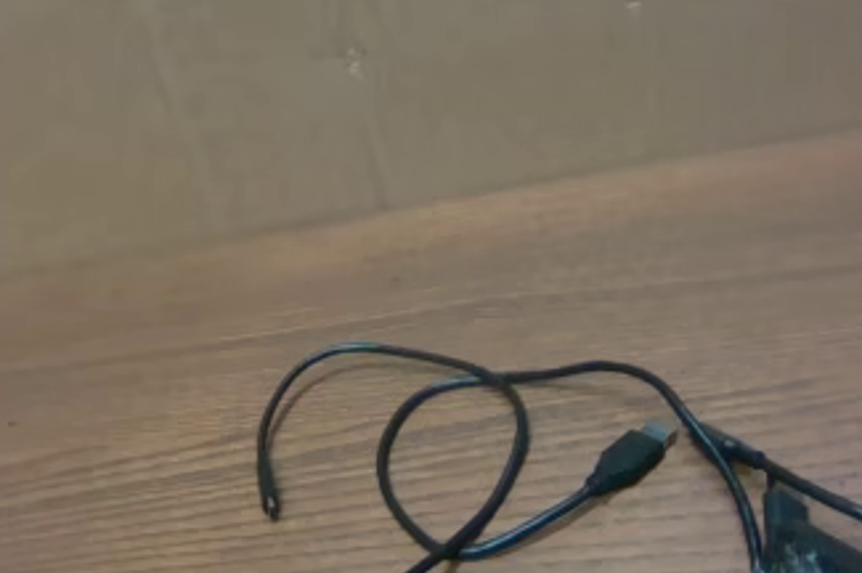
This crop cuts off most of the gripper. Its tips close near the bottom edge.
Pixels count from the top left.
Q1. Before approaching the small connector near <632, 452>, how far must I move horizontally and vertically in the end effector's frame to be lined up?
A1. Right: 4.6 in / down: 5.9 in

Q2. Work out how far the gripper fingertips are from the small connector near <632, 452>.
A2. Roughly 11.2 in

